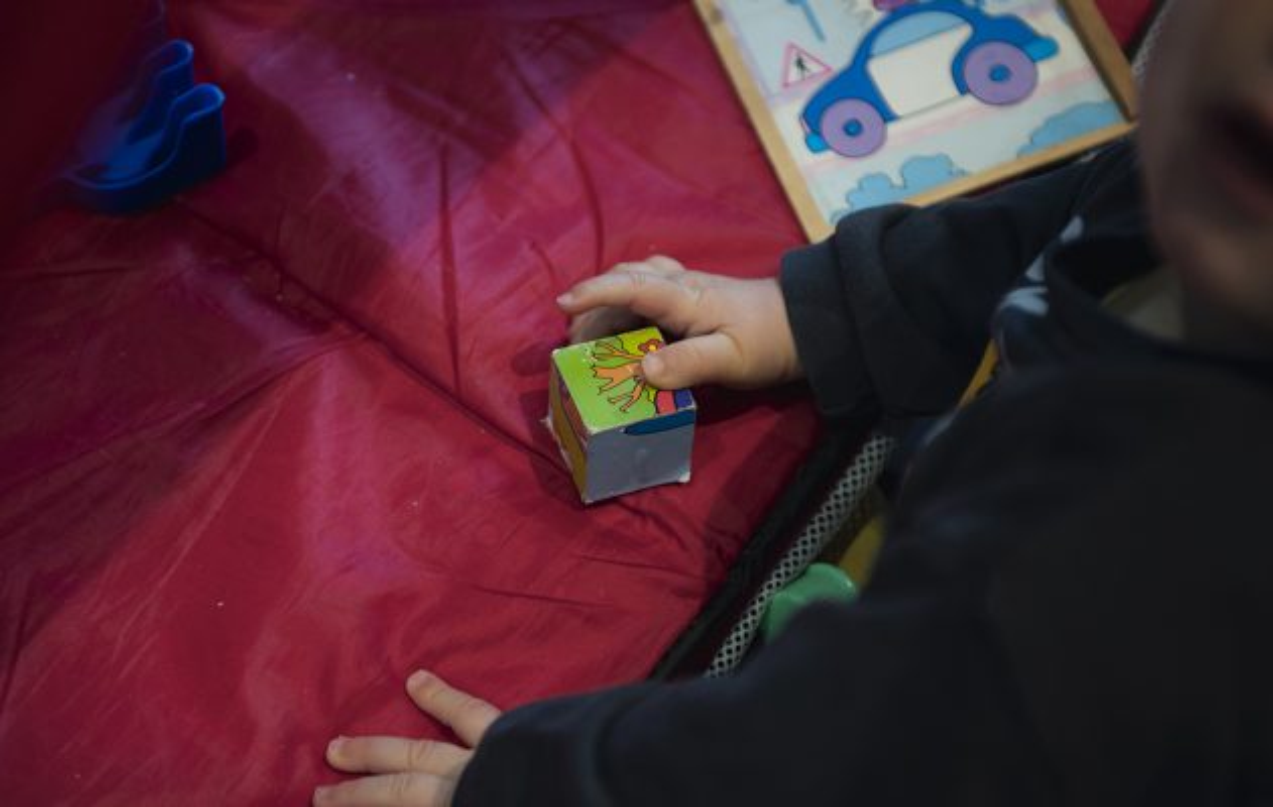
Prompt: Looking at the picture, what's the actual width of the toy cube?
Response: 1.7 in

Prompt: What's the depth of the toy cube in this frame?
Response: 24.1 in

